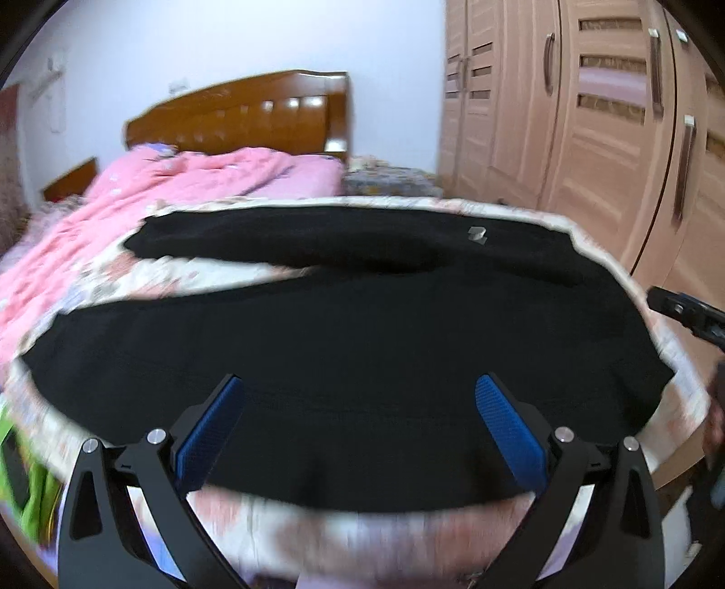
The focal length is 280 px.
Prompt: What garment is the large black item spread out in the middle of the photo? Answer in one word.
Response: Shirt

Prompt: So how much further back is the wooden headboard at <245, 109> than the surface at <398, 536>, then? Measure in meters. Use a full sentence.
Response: Seen from the camera, the wooden headboard at <245, 109> lies further off than the surface at <398, 536> by about 1.204 metres.

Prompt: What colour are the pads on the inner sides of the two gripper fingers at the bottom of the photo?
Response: The pads on the gripper fingers are blue.

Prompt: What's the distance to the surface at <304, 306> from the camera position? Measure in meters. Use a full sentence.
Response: By my estimate, the surface at <304, 306> is 0.292 metres from the camera.

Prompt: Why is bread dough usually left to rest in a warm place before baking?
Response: So the yeast makes it rise

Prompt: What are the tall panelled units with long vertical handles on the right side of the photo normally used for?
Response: Storing clothes and belongings

